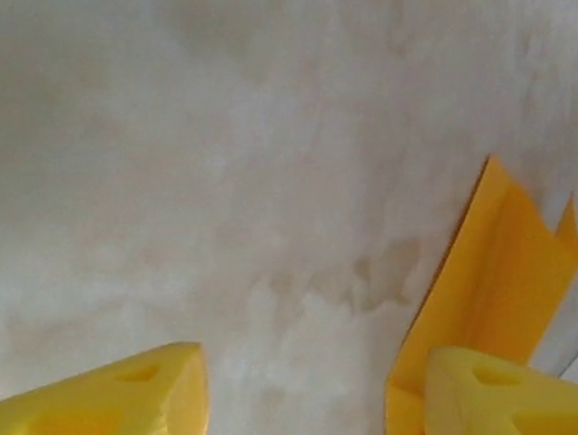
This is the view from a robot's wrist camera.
does the layered orange paper at 509,270 fall within 10 cm of gripper tips
(yes/no)
No.
